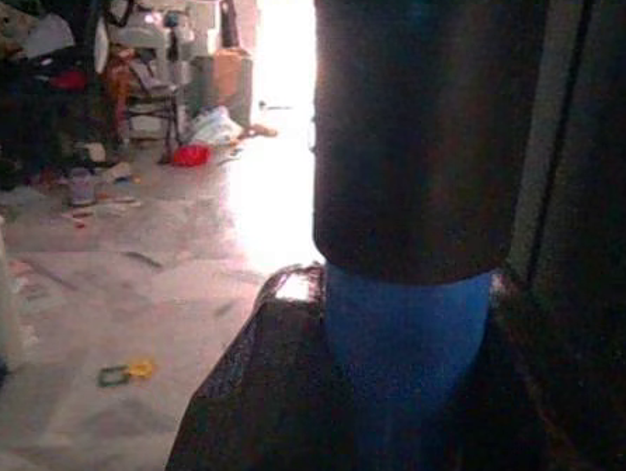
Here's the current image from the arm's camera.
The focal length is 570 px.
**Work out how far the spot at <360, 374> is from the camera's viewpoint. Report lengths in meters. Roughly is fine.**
0.07 meters

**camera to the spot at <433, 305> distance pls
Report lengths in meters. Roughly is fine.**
0.06 meters

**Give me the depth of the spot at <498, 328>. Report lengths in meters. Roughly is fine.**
0.07 meters

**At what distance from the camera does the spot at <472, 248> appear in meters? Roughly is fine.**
0.06 meters

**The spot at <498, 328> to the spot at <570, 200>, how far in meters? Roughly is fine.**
0.81 meters

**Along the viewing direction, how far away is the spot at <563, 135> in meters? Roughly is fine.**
0.79 meters

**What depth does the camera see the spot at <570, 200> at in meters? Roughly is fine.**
0.81 meters

